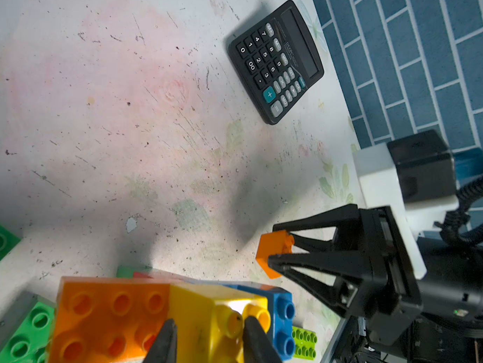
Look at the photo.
How far are the tips of the gripper jaws from the black calculator at x=275, y=58?
[A] 343 mm
[B] 166 mm
Answer:
A
What's the move from fingertips to the yellow block at x=210, y=309, per gripper axis?
Answer:
left: 0 mm; up: 13 mm; back: 5 mm
